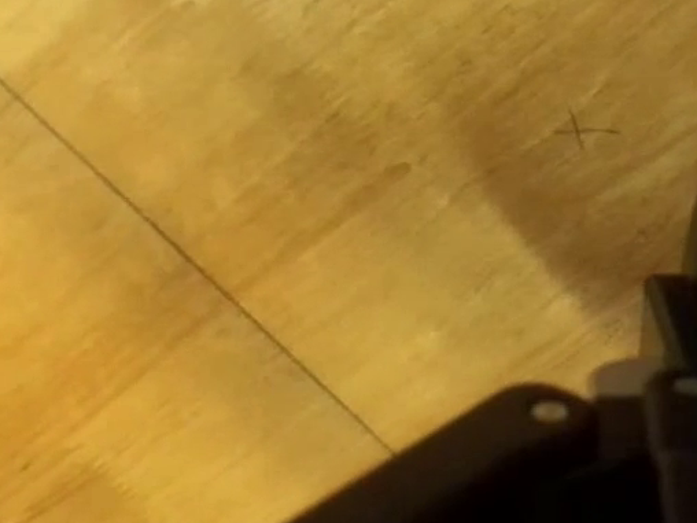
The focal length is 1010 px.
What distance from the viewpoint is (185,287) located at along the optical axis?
33.6 centimetres

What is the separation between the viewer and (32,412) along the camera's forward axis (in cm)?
35.8

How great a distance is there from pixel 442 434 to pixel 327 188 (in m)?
0.206

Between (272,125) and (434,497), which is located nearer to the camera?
(434,497)

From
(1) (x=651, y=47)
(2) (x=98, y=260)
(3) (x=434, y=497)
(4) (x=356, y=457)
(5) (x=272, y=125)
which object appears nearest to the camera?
(3) (x=434, y=497)

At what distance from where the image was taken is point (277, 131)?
1.024ft

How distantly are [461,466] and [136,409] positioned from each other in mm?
259

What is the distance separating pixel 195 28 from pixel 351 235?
3.07 inches

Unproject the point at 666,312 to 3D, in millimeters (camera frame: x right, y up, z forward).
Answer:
(48, -8, 148)

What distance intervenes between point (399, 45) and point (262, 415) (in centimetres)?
13.5

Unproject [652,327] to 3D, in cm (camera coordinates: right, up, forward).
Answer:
(4.7, -1.0, 15.2)

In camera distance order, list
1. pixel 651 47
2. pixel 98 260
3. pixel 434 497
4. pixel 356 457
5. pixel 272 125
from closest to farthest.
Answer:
pixel 434 497 → pixel 651 47 → pixel 272 125 → pixel 98 260 → pixel 356 457

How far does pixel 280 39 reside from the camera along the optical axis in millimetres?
301

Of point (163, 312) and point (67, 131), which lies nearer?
point (67, 131)

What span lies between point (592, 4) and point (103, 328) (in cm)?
18.6

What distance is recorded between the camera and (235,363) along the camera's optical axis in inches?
13.60

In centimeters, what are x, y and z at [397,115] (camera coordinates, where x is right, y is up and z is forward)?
(1.5, 4.4, 30.7)

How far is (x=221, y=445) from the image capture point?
14.11 inches

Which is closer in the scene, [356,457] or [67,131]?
[67,131]

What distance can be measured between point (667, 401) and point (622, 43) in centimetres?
19.5

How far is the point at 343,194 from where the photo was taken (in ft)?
1.045

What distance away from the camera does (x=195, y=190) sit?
1.057ft

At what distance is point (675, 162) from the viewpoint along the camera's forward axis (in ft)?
0.999
